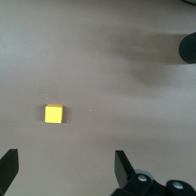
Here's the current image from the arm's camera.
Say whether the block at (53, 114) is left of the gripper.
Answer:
yes
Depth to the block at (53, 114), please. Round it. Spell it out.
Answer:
nineteen inches
